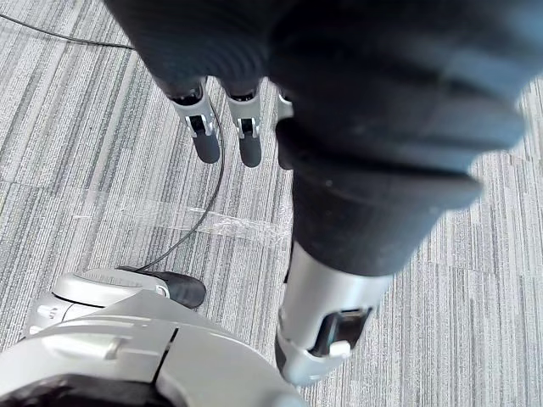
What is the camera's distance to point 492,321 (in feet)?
2.763

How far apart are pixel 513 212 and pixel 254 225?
1014 millimetres

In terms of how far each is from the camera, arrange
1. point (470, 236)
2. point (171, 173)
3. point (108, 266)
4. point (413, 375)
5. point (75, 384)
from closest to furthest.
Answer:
point (75, 384) < point (108, 266) < point (171, 173) < point (413, 375) < point (470, 236)

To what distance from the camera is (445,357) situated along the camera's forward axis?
747 millimetres

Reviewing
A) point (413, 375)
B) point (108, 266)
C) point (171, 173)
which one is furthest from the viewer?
point (413, 375)

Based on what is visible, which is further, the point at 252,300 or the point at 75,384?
the point at 252,300

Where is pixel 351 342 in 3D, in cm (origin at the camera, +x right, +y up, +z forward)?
(2.8, -5.0, 9.9)

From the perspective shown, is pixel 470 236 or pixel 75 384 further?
pixel 470 236

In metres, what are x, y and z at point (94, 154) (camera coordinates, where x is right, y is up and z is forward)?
(-0.402, 0.122, 0.563)

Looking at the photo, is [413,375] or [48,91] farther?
[413,375]

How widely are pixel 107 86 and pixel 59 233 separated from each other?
34.2 centimetres

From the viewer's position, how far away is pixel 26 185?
520 mm

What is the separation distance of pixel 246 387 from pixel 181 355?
0.042 m

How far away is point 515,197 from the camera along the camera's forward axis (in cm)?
100.3

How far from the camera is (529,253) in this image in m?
0.976

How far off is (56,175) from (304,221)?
0.666 metres

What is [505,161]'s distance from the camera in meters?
1.024

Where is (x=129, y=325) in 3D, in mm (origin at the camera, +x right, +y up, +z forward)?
(-97, -74, 167)

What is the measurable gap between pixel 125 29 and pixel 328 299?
9.4 cm

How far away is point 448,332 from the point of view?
0.768 m

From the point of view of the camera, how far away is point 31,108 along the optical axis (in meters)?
0.543

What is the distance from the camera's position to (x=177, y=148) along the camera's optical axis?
2.015 ft

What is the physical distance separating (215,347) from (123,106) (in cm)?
62.9
